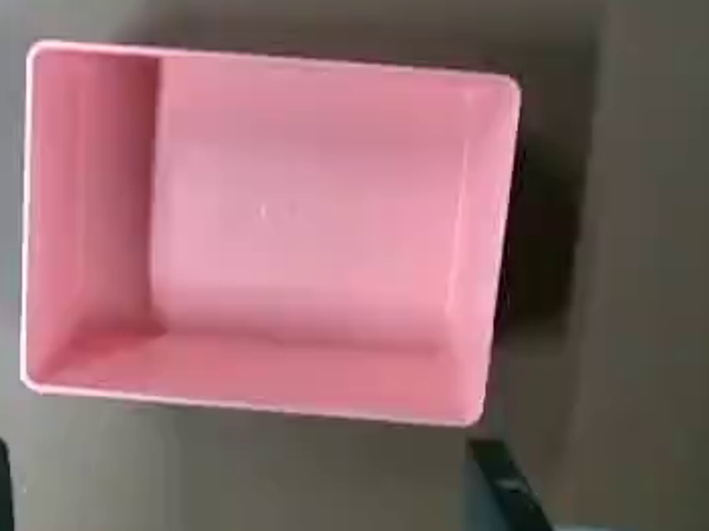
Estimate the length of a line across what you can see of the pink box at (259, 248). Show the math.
Actual size ≈ 25.8 cm
Edges: (247, 407), (275, 60)
Apparent size = sqrt((275 - 247)^2 + (407 - 60)^2) = 348 px
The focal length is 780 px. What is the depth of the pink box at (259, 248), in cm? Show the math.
Distance = focal length * actual size / apparent size = 780 * 25.8 / 348 = 57.8 cm
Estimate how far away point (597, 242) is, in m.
0.616
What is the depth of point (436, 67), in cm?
59.9
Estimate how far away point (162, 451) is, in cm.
65.3
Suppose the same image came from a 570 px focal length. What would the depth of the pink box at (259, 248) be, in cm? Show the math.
Distance = focal length * actual size / apparent size = 570 * 25.8 / 348 = 42.3 cm
